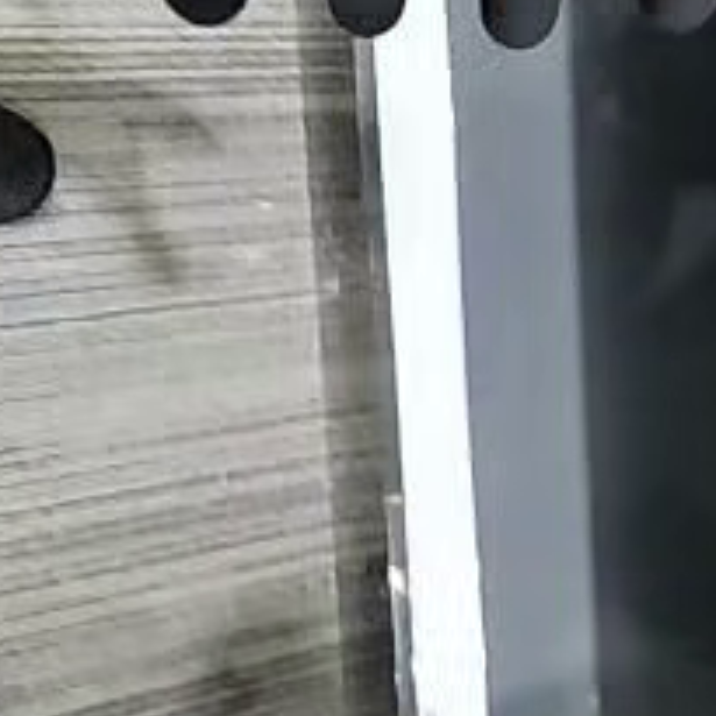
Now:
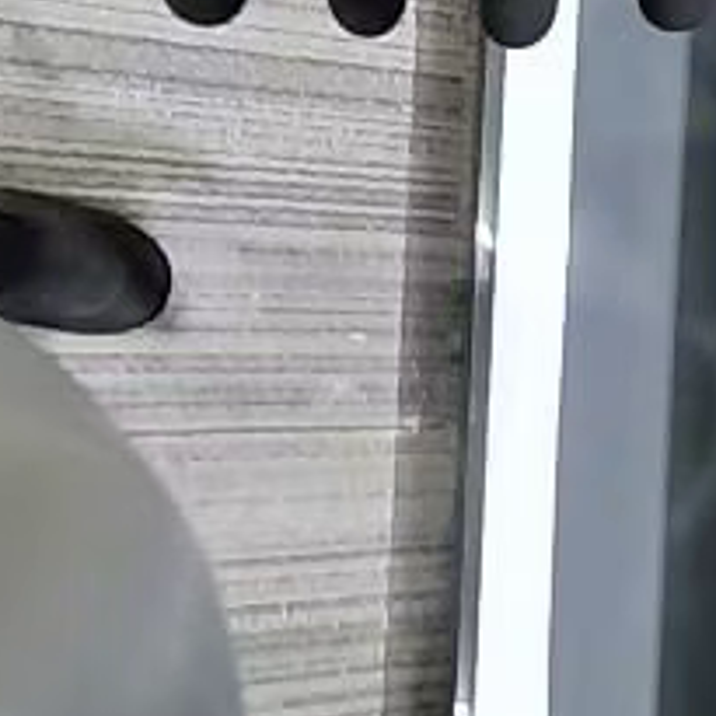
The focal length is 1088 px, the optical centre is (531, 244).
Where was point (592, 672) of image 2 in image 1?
[517, 500]
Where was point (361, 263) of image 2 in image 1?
[257, 128]
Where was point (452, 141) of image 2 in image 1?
out of view
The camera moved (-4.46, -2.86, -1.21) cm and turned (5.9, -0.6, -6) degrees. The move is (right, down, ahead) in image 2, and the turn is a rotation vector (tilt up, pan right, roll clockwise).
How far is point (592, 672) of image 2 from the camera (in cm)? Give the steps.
Match in image 1: (517, 500)
Lens distortion: small
With the camera's turn undone = (517, 500) rotated by (-5.9, 0.6, 6) degrees = (495, 619)
Parallax in x = 495 - 592 = -97 px
Pixels from centre = 495 - 531 = -36 px
Depth = (focal length · move right - pixels from centre · move ahead) / parallax = (1088 · (-4.46) - (-36) · (-1.21)) / (-97) = (-4852.48 - 43.56) / (-97) = -4896.04 / (-97) = 50.5 cm
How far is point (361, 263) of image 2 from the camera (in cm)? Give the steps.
Match in image 1: (257, 128)
Lens distortion: small
With the camera's turn undone = (257, 128) rotated by (-5.9, 0.6, 6) degrees = (279, 213)
Parallax in x = 279 - 361 = -82 px
Pixels from centre = 279 - 531 = -252 px
Depth = (focal length · move right - pixels from centre · move ahead) / parallax = (1088 · (-4.46) - (-252) · (-1.21)) / (-82) = (-4852.48 - 304.92) / (-82) = -5157.4 / (-82) = 62.9 cm
